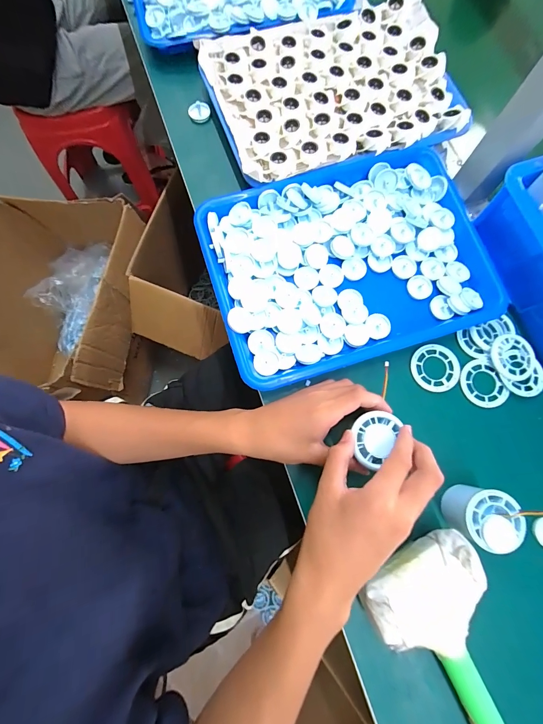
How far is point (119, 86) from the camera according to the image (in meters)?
0.783

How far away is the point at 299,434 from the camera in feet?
1.006

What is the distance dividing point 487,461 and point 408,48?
1.866ft

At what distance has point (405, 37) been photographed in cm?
44.9

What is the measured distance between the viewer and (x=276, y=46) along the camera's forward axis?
45.5 centimetres

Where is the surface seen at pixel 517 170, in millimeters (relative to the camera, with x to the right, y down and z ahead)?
(264, -206, 338)

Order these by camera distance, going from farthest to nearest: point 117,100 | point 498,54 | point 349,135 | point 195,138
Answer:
point 498,54 → point 117,100 → point 195,138 → point 349,135

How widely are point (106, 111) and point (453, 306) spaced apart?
993 mm

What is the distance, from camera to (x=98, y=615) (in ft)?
0.765

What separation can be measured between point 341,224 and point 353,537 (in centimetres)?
35.0

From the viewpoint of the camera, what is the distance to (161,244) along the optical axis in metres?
0.833

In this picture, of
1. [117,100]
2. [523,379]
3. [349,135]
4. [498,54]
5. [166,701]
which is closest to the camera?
[166,701]

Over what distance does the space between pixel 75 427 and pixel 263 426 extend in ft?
0.697

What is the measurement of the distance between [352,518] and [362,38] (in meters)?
0.627

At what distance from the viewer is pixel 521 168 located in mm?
339

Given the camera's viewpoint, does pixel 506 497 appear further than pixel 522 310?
No

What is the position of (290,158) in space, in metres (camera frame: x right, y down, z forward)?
(0.024, -0.263, 0.408)

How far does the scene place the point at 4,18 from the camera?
0.650 m

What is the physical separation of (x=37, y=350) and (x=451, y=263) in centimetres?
130.3

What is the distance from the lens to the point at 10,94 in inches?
30.29

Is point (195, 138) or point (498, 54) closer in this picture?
point (195, 138)

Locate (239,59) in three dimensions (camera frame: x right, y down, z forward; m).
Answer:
(-0.045, -0.427, 0.444)
